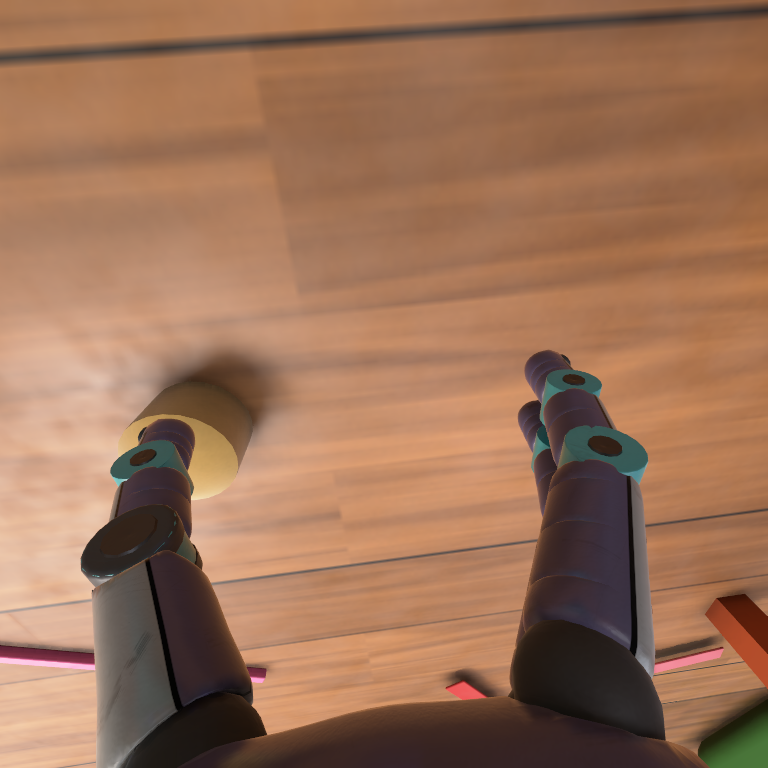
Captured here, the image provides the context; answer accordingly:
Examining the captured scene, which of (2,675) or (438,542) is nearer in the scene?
(438,542)

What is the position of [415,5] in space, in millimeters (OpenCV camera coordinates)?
(14, -172, 157)

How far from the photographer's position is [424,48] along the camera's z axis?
0.164 meters

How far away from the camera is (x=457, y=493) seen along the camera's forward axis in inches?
12.30

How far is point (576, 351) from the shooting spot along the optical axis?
0.828ft

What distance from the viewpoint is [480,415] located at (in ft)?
0.894

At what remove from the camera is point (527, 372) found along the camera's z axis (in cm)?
11.2

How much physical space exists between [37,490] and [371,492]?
0.852 feet

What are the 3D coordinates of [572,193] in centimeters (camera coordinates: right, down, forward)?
(11.0, -11.1, 20.1)

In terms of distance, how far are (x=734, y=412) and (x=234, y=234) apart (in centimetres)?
41.3

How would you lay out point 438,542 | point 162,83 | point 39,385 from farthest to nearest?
1. point 438,542
2. point 39,385
3. point 162,83

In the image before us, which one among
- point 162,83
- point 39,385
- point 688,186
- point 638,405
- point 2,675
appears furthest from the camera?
point 2,675

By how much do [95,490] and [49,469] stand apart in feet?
0.110

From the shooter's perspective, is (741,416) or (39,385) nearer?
(39,385)

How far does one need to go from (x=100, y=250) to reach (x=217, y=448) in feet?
0.420

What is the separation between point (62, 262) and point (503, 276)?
258 millimetres

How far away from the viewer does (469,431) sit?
279 mm

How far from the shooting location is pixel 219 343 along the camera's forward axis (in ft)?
0.736

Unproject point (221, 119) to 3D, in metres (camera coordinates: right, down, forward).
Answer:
(-0.080, -0.130, 0.170)

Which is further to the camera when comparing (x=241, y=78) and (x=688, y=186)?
(x=688, y=186)

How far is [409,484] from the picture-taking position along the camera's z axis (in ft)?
0.989

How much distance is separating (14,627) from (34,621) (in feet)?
0.075

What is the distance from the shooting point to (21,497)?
0.269m
